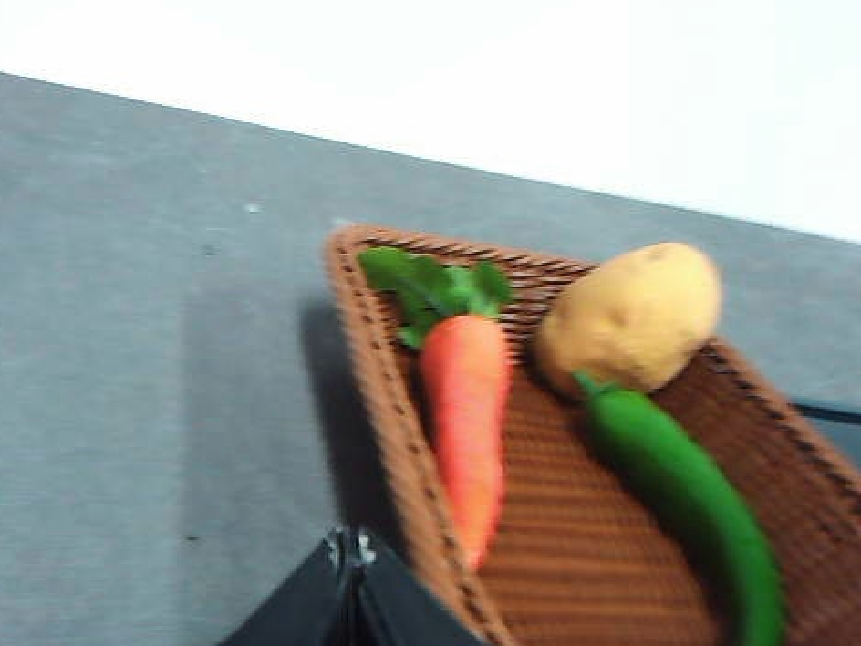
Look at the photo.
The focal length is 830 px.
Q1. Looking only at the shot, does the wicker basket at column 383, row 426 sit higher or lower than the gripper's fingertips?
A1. The wicker basket at column 383, row 426 is higher in the shot.

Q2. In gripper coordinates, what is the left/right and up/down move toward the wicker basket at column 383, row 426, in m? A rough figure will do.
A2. Shift 0.01m to the right and 0.03m down.

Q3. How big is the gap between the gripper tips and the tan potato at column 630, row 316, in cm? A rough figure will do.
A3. 28cm from the fingertips.

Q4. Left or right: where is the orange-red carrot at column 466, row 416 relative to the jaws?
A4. Right.

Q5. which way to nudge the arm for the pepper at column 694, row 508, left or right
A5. Going by the photo, right.

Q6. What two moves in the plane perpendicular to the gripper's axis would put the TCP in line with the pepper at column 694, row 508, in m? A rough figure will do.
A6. Move the gripper 0.13m to the right and 0.09m down.

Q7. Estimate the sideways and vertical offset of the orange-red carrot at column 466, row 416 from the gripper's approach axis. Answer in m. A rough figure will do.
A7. Go 0.04m to the right and 0.05m down.

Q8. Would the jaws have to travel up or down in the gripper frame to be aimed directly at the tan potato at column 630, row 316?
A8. Move the gripper down.

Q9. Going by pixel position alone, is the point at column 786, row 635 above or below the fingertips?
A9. In the image, the point at column 786, row 635 is below the fingertips.

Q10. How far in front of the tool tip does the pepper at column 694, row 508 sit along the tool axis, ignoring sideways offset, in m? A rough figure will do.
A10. 0.18m in the pointing direction.

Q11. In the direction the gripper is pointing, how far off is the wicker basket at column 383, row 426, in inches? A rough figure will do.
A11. Around 5in forward.

